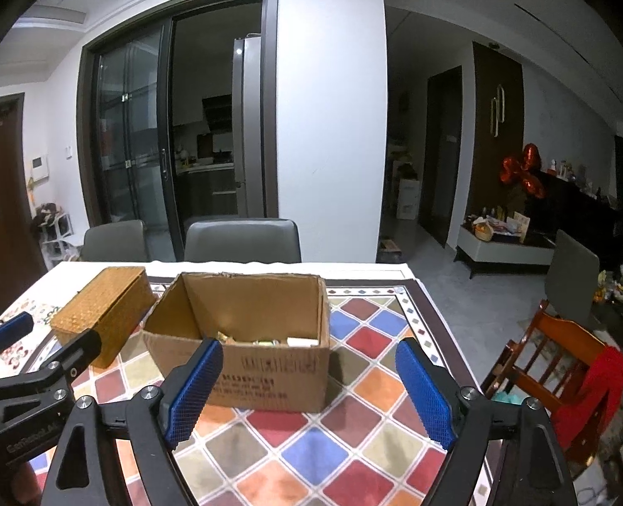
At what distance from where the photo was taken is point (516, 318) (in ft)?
4.858

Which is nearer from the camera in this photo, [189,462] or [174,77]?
[189,462]

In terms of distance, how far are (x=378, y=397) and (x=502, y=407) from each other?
324 millimetres

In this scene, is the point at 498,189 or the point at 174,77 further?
the point at 174,77

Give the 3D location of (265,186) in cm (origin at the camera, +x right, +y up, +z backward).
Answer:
(-25.8, 37.5, -138.4)

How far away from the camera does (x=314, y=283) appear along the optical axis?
1.238 ft

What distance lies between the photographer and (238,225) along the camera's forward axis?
75.9cm

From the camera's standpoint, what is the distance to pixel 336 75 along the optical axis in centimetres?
110.8

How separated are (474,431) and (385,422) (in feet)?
1.022

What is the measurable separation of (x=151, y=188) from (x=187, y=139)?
7.503ft

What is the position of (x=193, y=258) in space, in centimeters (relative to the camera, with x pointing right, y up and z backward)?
(-37.3, -1.4, -75.2)

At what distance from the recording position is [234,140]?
4.905 feet

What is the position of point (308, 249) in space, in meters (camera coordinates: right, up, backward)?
(-0.017, 0.020, -1.541)

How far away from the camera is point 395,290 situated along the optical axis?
1.991ft

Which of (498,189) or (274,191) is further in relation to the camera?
(498,189)

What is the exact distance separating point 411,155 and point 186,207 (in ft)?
10.997

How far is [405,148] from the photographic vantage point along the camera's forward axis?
3529mm

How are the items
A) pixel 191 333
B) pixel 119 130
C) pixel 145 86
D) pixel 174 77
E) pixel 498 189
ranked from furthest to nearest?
pixel 174 77
pixel 498 189
pixel 119 130
pixel 145 86
pixel 191 333

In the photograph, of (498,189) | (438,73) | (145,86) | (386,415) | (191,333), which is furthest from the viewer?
(438,73)

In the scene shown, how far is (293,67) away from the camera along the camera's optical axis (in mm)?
1086

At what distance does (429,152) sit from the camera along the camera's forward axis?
2.893m

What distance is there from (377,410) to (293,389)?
140 millimetres

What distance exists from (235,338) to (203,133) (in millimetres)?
3698
